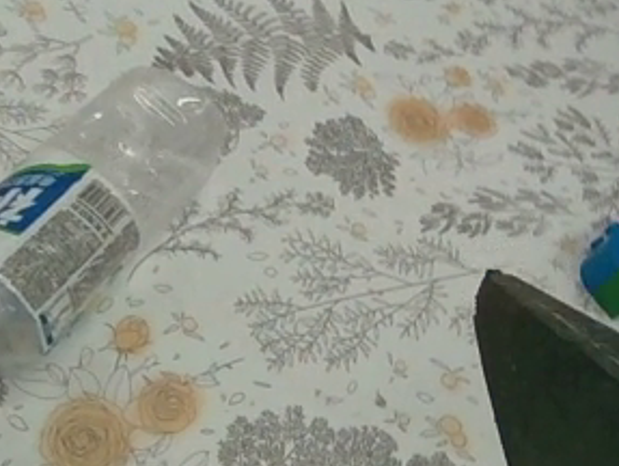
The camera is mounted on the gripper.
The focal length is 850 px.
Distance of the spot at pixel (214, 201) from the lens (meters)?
about 0.467 m

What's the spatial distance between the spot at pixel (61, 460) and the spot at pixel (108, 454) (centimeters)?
about 2.1 cm

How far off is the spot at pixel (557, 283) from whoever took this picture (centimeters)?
about 50.3 cm

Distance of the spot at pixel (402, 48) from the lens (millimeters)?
about 579 mm

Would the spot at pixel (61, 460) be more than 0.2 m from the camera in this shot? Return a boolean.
true

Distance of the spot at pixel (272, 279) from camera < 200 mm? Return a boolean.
false

